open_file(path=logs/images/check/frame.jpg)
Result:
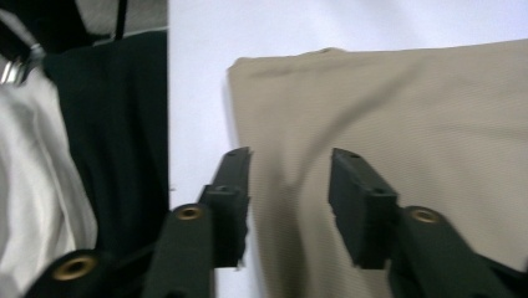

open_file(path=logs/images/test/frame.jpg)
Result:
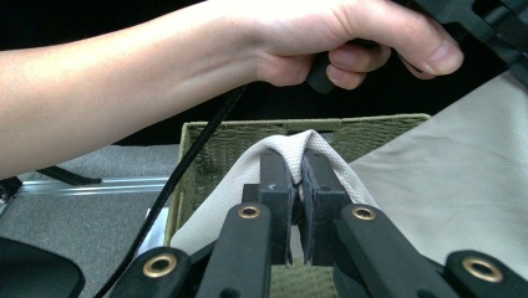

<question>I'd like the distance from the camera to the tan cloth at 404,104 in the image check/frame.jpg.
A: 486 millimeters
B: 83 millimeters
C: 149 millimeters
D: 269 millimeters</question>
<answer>C</answer>
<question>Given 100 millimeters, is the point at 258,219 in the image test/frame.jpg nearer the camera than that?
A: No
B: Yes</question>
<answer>B</answer>
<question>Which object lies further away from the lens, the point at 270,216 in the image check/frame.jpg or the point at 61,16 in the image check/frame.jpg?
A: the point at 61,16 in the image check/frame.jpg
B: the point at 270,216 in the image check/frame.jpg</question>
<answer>A</answer>
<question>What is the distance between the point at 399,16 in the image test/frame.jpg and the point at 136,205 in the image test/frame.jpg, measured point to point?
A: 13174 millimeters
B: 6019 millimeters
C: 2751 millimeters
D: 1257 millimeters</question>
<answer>D</answer>
